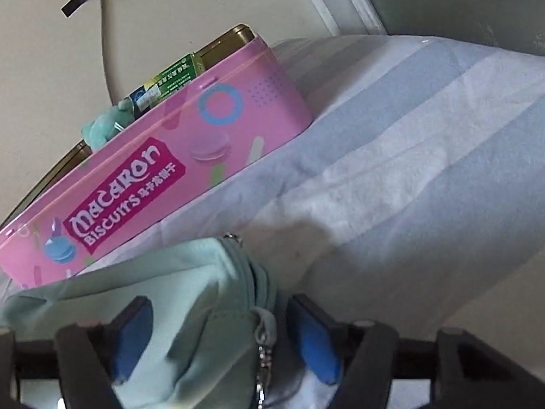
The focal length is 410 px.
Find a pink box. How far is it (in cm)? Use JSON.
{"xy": [243, 107], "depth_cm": 26.1}
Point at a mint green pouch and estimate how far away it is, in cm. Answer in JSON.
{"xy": [207, 358], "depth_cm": 12.5}
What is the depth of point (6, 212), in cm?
65.1
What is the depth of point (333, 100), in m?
0.28
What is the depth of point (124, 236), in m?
0.31
